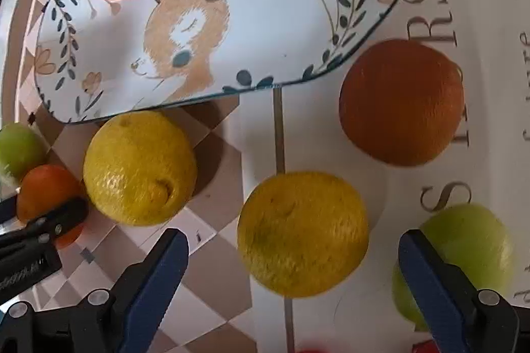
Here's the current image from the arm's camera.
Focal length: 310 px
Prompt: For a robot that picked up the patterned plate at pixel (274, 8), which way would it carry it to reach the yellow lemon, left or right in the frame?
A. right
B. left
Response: B

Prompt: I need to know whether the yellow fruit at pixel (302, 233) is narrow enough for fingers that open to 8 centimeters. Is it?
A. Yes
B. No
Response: A

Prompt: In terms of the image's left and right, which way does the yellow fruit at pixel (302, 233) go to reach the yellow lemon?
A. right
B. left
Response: B

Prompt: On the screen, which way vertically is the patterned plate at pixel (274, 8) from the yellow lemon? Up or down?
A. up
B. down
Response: A

